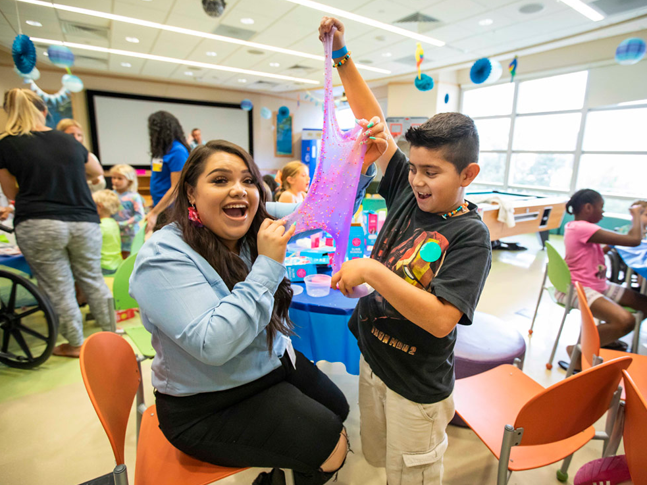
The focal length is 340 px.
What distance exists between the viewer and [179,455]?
108 cm

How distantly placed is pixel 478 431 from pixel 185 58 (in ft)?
26.5

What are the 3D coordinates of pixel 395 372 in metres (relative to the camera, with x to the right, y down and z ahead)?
(0.21, 0.37, 0.96)

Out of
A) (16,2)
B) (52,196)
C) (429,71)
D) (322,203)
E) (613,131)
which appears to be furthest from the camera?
(429,71)

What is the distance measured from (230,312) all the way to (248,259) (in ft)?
1.12

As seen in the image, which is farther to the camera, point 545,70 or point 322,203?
point 545,70

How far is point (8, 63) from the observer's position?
747 cm

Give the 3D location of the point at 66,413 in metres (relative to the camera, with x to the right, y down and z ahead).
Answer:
(-1.42, 0.95, 2.02)

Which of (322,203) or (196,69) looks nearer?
(322,203)

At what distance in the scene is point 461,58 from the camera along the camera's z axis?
6.30 m

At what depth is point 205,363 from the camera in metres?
0.95

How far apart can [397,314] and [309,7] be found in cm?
470

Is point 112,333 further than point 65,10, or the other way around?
point 65,10

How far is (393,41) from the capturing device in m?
5.41

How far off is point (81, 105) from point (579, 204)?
10.7 metres

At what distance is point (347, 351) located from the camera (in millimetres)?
1566

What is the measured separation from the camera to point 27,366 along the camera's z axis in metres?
2.35

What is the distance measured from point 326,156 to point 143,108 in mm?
10321

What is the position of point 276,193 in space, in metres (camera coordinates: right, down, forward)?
(-0.44, -0.47, 3.27)

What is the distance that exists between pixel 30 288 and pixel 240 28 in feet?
15.2

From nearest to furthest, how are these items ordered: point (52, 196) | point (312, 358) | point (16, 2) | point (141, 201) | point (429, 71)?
point (312, 358), point (52, 196), point (141, 201), point (16, 2), point (429, 71)

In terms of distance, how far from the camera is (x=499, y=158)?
25.3 ft

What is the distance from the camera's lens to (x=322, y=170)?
3.30 feet
